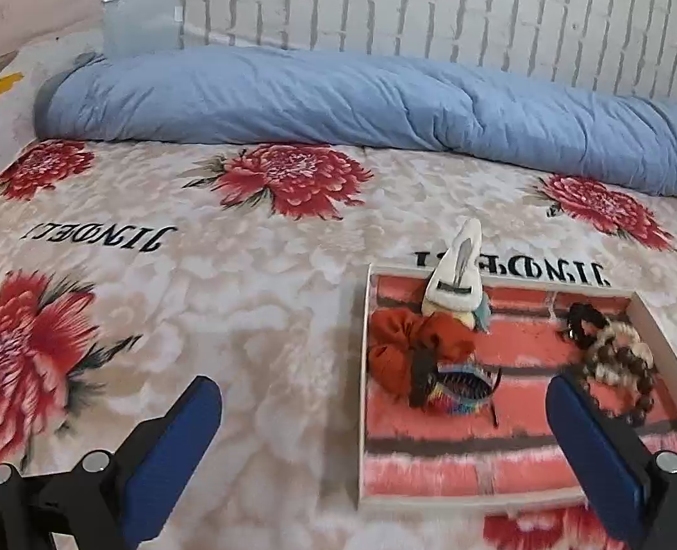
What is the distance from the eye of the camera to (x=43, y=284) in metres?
0.386

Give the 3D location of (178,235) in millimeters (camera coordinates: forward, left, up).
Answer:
(480, 206, 49)

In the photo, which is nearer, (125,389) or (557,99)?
(125,389)

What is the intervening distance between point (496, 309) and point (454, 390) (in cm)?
15.4

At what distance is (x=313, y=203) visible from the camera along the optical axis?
0.560 metres

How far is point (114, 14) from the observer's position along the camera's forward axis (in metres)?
0.877

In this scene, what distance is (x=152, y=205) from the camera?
539 mm

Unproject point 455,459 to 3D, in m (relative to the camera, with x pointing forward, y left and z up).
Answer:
(0.263, -0.084, -0.138)

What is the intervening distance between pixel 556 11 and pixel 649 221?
72.3 cm

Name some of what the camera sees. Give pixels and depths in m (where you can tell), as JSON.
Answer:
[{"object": "shallow tray", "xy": [360, 374]}, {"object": "rust scrunchie", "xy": [411, 341], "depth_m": 0.319}, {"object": "wooden bead bracelet", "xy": [628, 380]}, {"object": "rolled blue duvet", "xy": [381, 111], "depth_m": 0.696}, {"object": "white hair clip", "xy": [455, 271], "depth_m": 0.385}]

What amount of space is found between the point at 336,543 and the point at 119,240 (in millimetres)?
439

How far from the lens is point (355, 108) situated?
0.696 meters

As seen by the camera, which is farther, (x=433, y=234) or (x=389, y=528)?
(x=433, y=234)

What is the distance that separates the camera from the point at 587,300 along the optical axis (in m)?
0.393

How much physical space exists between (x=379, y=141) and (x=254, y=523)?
671 millimetres

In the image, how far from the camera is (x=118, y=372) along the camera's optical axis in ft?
1.008

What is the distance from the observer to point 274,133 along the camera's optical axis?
71.5cm

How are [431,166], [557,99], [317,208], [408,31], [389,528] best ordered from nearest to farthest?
[389,528] < [317,208] < [431,166] < [557,99] < [408,31]
